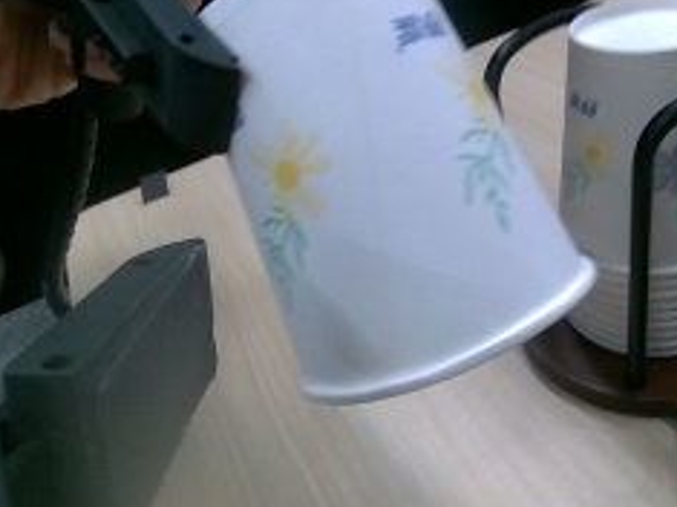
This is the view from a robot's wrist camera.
Can you see whether the spot at pixel [655, 211] or the spot at pixel [344, 188] is farther from the camera?
the spot at pixel [655, 211]

How far does the spot at pixel [341, 482] lie from the point of view of this shot in mm?
249 mm

Distance of the spot at pixel [269, 208] from the lens in mm?
129 mm

